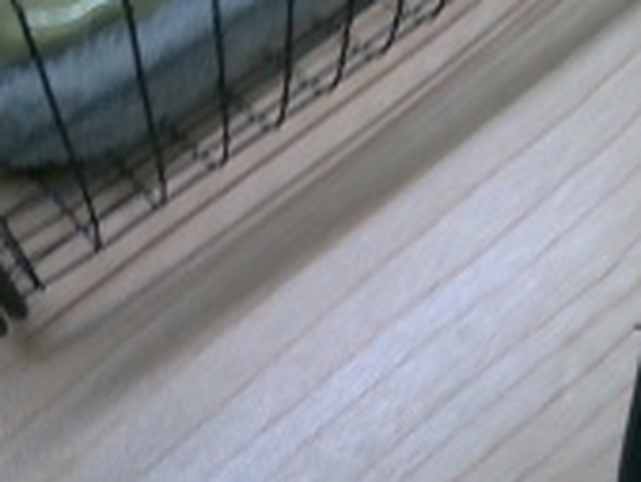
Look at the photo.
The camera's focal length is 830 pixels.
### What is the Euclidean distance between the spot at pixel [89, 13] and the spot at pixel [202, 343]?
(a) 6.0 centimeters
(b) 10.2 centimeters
a

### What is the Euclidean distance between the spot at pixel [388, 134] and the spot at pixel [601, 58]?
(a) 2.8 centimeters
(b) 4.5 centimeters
b

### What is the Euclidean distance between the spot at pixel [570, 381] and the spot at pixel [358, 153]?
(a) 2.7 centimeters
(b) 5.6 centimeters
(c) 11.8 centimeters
b

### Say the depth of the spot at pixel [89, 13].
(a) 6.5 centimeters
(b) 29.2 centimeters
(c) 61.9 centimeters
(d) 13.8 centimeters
d

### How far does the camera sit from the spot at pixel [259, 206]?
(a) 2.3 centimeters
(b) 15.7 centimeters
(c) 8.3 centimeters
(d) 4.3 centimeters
b

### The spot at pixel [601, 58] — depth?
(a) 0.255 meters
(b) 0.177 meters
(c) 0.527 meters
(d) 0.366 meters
b

